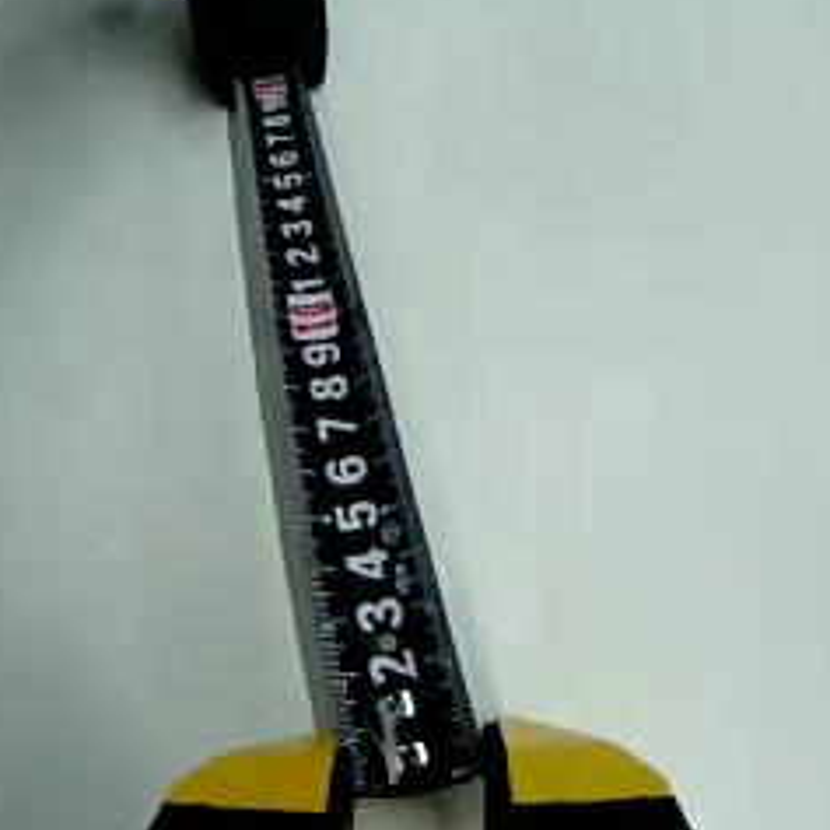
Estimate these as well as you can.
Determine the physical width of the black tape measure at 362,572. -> Maybe 0.024 meters.
